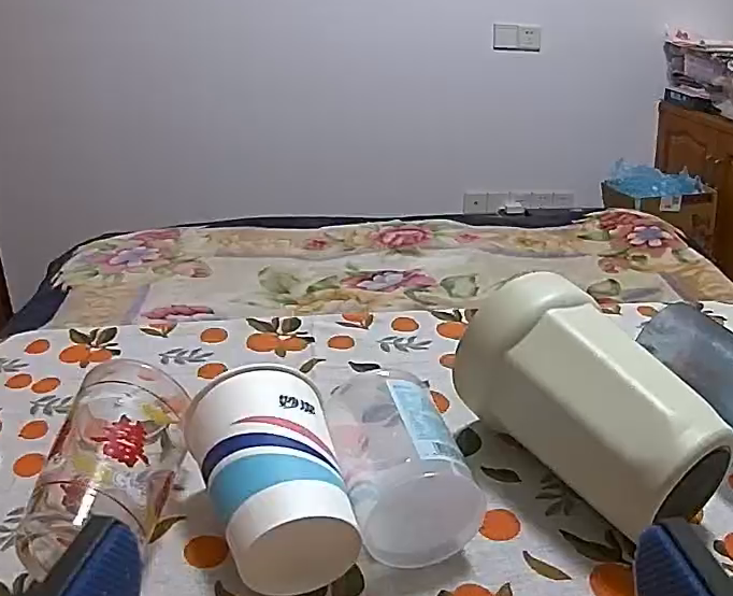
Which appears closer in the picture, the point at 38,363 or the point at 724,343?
the point at 724,343

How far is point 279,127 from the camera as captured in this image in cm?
213.5

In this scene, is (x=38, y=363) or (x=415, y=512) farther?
(x=38, y=363)

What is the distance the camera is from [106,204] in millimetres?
2158

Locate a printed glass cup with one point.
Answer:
(106,463)

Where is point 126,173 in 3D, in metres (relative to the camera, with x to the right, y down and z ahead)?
(-0.817, -0.429, 2.124)

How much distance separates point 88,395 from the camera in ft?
0.934

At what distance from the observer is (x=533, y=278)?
33.3cm

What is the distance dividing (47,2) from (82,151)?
532mm

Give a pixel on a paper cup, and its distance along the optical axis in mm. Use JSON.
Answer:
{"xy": [273, 479], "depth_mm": 244}

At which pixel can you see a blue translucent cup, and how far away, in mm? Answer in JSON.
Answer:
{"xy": [730, 387], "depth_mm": 310}

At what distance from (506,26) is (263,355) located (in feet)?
6.483

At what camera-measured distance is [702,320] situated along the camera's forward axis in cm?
35.1

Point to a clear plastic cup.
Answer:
(407, 473)

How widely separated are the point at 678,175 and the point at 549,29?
0.666 metres

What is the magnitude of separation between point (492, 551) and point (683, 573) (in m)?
0.204

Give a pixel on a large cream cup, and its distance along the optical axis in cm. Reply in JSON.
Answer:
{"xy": [595, 409], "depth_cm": 27.3}

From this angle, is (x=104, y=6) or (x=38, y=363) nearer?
(x=38, y=363)

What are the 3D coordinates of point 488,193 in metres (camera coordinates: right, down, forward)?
(0.435, -0.379, 2.328)

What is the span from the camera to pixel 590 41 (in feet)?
6.973

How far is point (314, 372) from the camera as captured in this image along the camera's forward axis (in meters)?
0.421

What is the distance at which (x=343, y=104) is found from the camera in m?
2.132
